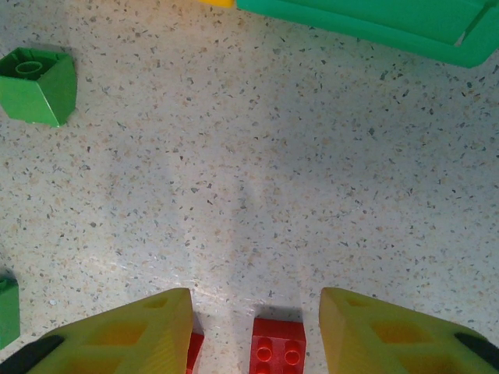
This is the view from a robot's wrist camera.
1. Taking x as the pixel column, increasing rightward, which object would argmin over x return: the green lego at <37, 78> or the red lego at <277, 342>?
the green lego
2. Is nudging the green lego at <37, 78> to the right in the camera frame the way to close the gap between it and the gripper?
yes
3. A scanner reads this picture one horizontal line at a time, beginning with the bottom line. Which of the green lego at <37, 78> or the red lego at <277, 342> does it reach first?
the red lego
4. Ranked by vertical place in the image, with rank 1 nearest the top edge, which of the green lego at <37, 78> or the red lego at <277, 342> has the higher-numbered rank?
the red lego
